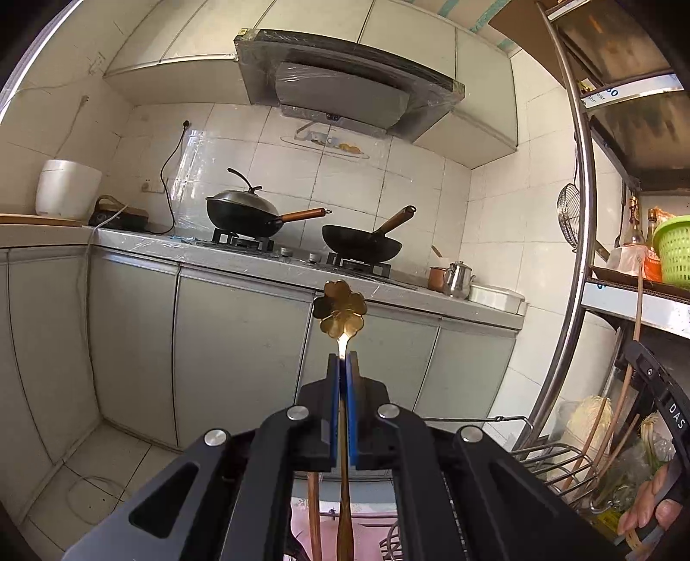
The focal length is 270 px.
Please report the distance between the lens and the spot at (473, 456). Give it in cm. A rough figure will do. 6 cm, roughly.
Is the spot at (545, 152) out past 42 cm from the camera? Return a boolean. true
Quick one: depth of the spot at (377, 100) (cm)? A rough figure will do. Roughly 93 cm from the viewpoint.
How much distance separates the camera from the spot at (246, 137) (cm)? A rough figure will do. Estimated at 110 cm.
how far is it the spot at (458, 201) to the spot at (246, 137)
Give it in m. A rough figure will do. The distance is about 1.18 m.
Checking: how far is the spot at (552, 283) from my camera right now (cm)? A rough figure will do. The spot at (552, 283) sits about 72 cm away.
